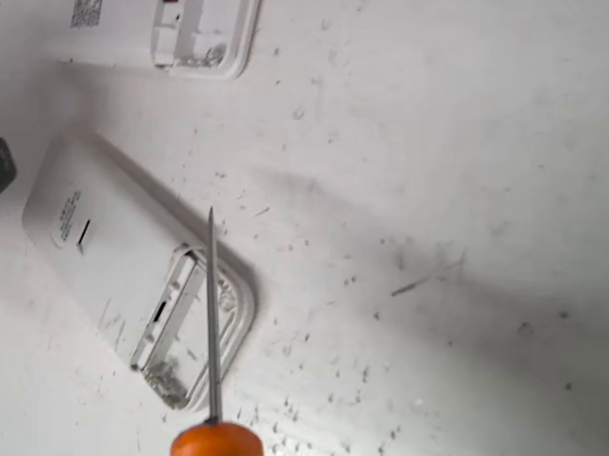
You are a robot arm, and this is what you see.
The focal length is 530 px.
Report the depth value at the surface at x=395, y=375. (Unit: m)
approximately 0.161 m
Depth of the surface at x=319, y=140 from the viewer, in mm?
approximately 181 mm
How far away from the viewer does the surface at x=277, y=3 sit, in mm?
approximately 196 mm
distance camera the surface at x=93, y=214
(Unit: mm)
approximately 211 mm
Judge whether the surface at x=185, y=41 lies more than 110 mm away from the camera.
yes
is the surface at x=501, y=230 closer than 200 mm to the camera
yes
